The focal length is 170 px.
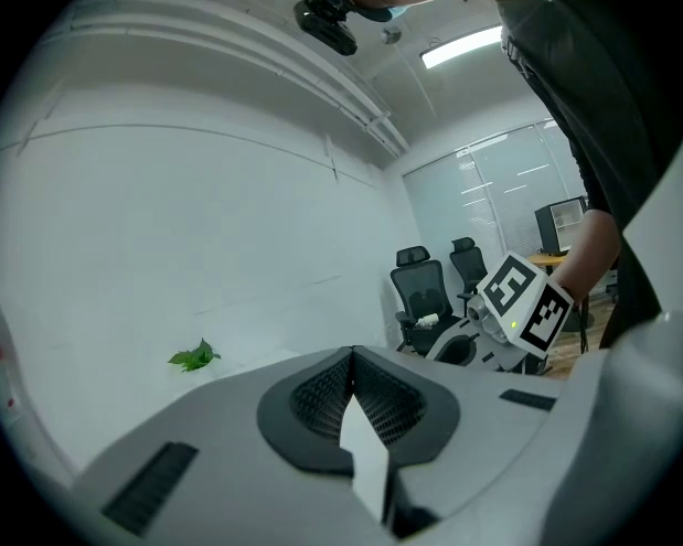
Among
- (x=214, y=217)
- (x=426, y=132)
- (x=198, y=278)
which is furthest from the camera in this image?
(x=426, y=132)

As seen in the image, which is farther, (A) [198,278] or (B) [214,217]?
(B) [214,217]

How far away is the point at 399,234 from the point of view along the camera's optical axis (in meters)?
2.450

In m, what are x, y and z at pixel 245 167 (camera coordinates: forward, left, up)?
(0.892, 0.631, 0.684)

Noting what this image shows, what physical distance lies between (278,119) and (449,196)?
7.442 ft

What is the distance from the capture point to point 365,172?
206.5 cm

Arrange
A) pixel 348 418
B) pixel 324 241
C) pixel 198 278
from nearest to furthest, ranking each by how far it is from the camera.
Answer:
pixel 348 418 < pixel 198 278 < pixel 324 241

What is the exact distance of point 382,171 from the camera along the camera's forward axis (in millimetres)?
2482

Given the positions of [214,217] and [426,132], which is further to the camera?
[426,132]

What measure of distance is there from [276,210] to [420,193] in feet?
7.002

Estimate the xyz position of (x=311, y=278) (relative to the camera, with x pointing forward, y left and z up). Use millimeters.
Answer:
(1143, 206, -39)

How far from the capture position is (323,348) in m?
1.101

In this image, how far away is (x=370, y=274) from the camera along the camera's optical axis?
5.468 ft

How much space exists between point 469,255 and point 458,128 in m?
1.850

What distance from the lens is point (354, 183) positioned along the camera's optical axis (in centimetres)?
179.2

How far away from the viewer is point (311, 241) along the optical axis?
120.3 cm

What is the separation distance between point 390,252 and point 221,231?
1.832m

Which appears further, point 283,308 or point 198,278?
point 283,308

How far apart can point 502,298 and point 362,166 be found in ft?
8.084

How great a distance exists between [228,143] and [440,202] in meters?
2.494

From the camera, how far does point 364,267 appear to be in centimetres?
161.6

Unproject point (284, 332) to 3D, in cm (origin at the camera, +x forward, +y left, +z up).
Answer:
(92.0, 33.5, -34.8)

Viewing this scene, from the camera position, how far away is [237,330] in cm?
74.2
